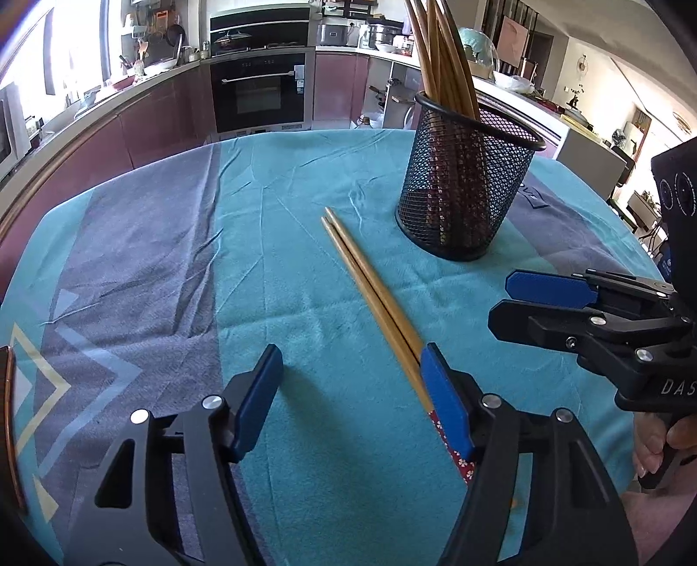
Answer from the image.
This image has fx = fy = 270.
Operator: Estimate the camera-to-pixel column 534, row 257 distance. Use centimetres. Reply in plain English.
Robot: It's about 19.1 cm away.
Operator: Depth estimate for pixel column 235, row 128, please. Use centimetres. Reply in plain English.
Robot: It's roughly 183.3 cm from the lens.
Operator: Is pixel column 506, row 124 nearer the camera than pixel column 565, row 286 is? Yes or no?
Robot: No
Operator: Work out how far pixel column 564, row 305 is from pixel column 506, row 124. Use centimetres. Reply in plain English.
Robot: Straight line: 13.6 cm.
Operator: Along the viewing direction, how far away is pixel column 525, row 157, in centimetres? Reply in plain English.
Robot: Looks like 11.6 cm.
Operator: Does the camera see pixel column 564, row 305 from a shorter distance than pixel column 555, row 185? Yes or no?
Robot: Yes
